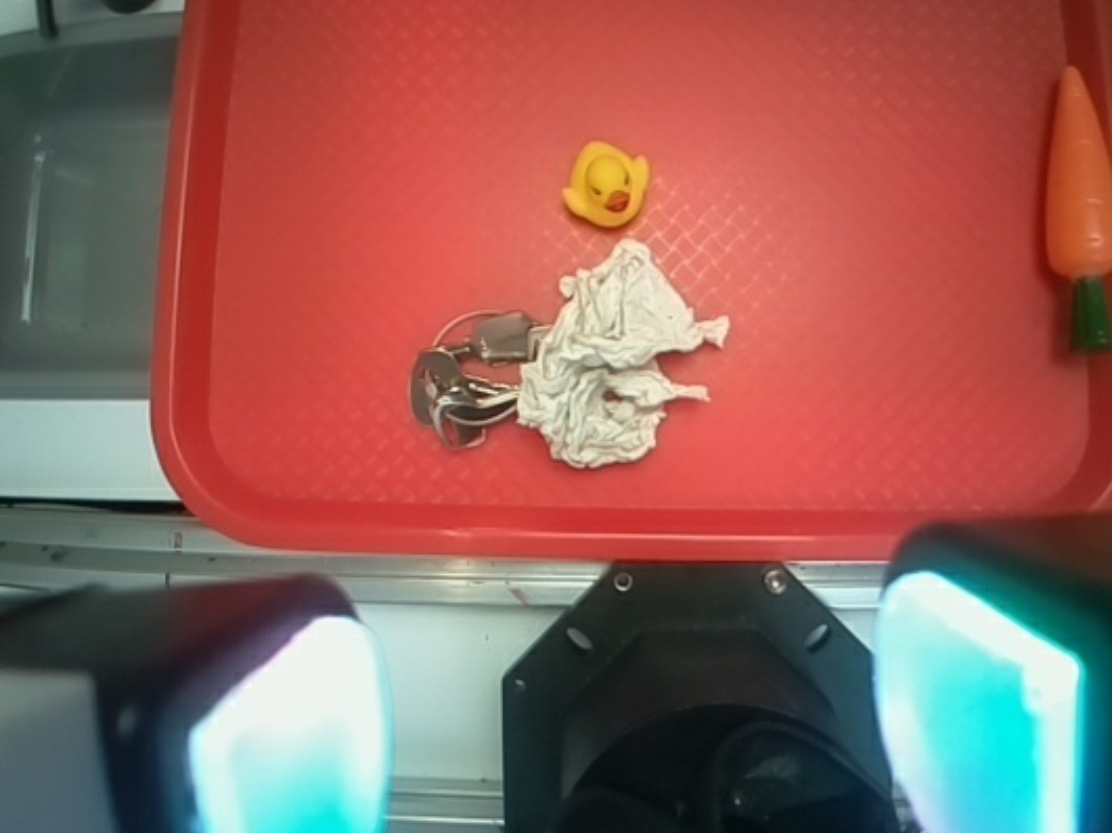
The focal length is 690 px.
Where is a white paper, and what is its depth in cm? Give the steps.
Position in the image: (606, 352)
Opposite edges: (544, 441), (677, 293)
Size in the image = √((677 - 544)² + (441 - 293)²) = 199 px
Real size ≈ 7.7 cm
Distance = focal length · real size / size in the image = 690 · 7.7 / 199 = 26.7 cm
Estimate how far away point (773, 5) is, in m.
0.294
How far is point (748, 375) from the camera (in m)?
0.281
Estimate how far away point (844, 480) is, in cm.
28.0
